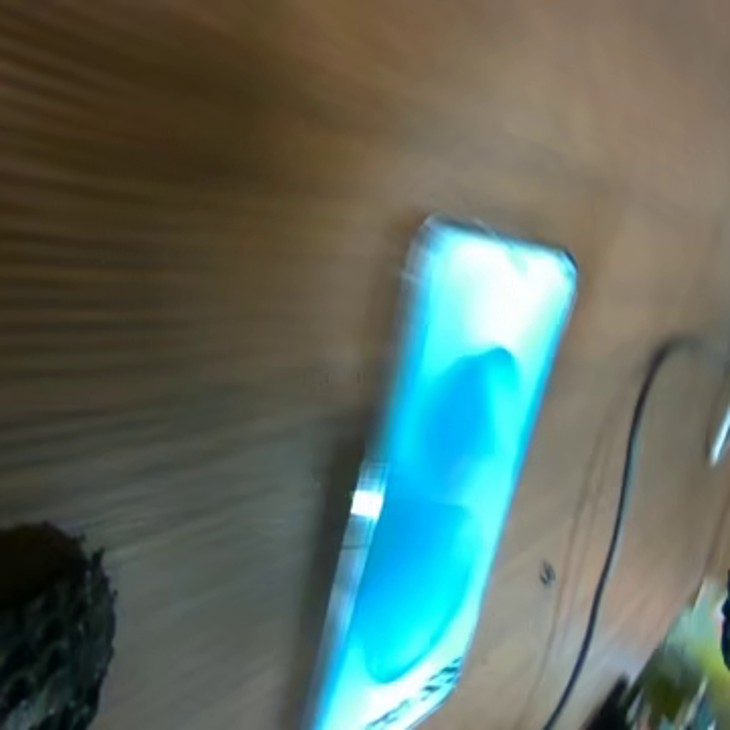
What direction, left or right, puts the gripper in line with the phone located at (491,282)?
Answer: Right
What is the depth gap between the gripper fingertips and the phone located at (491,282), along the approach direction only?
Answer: 3.0in
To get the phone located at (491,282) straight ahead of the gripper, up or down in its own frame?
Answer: Up
